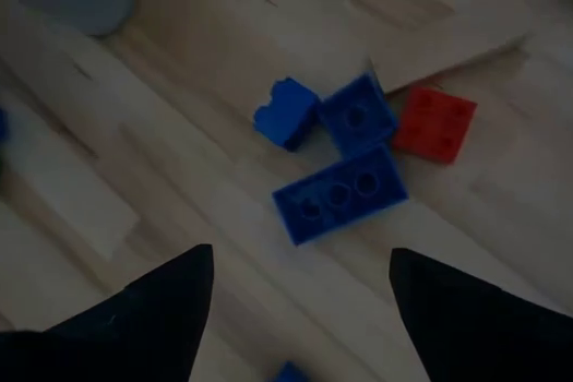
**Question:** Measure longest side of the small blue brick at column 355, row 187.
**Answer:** 6.3cm

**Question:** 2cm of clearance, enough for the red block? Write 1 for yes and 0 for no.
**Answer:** 0

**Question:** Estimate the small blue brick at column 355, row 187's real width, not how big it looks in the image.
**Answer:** 3.0cm

